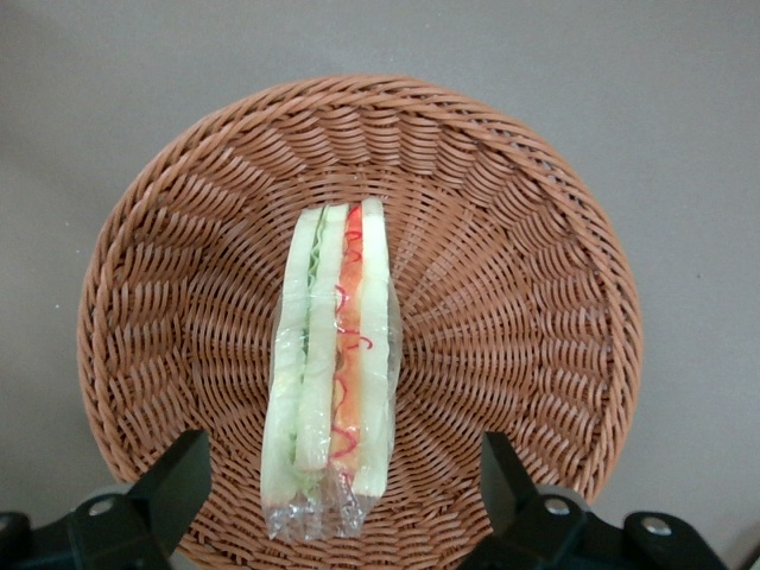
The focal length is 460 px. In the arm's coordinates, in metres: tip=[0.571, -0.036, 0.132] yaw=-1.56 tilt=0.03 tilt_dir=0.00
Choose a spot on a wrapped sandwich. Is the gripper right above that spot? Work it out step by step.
Wrapped sandwich: pixel (333, 380)
Spot straight below the gripper: (351, 424)
Error right in the picture ≈ -0.008 m
Error up in the picture ≈ 0.013 m
Picture right, in the arm's axes = (cos(yaw), sin(yaw)) = (cos(-1.56), sin(-1.56)) = (0.011, -1.000)
Picture up, in the arm's axes = (-sin(yaw), cos(yaw)) = (1.000, 0.011)
Move = error right × picture right + error up × picture up = -0.008 × (0.011, -1.000) + 0.013 × (1.000, 0.011) = (0.013, 0.008) m
Goal = tip + move = (0.571, -0.036) + (0.013, 0.008) = (0.584, -0.028) m
Length of the move = √(0.013² + 0.008²) = 0.015 m
Lined up (within 0.02 m)? 0.015 < 0.02, so yes
